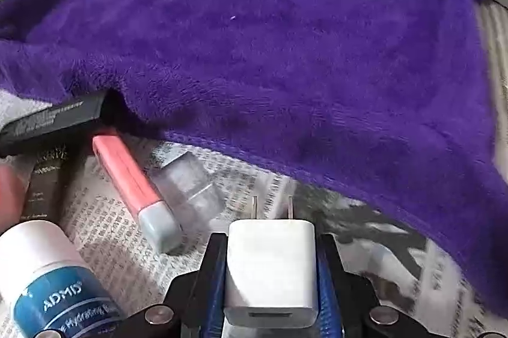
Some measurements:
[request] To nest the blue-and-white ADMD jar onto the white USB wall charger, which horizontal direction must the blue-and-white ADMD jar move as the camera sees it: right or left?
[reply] Right.
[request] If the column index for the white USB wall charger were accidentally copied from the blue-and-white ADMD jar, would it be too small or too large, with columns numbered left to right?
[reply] Too small.
